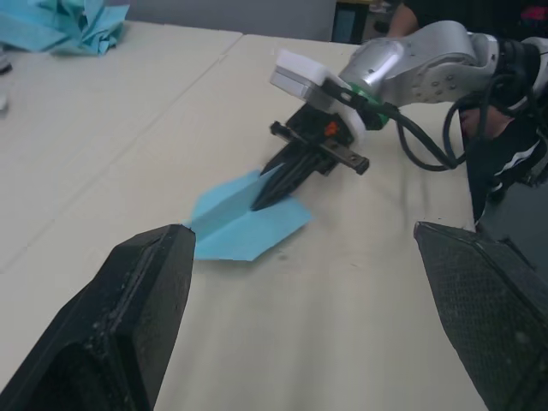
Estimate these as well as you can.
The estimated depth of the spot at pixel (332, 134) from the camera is 11.9 inches.
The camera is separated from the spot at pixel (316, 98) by 10.3 inches.
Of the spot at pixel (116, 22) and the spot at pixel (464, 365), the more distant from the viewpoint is the spot at pixel (116, 22).
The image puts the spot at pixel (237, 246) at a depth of 11.2 inches.
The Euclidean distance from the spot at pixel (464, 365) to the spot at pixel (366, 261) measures 8.4 inches.
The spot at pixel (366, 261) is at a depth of 11.3 inches.
